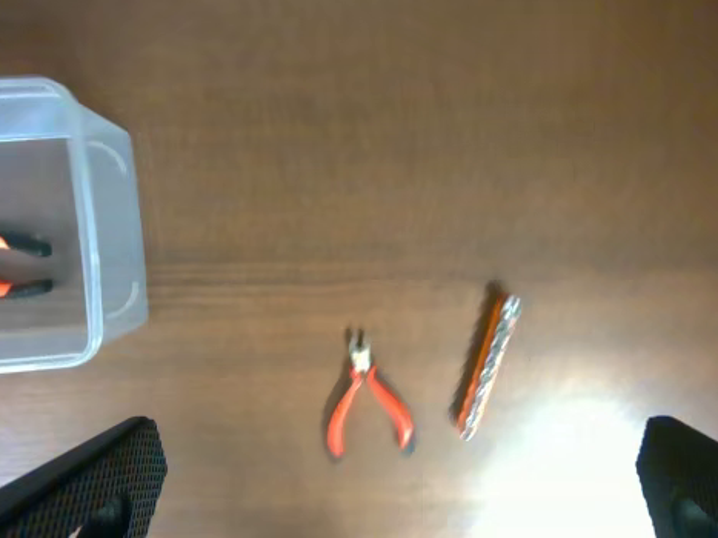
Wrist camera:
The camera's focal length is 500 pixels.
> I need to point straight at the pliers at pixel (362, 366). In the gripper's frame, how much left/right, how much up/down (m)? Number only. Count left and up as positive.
0.028, -0.182
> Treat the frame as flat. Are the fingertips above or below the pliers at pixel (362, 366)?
below
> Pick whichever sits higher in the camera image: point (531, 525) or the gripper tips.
the gripper tips
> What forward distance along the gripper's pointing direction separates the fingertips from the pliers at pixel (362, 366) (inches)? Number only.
10.6
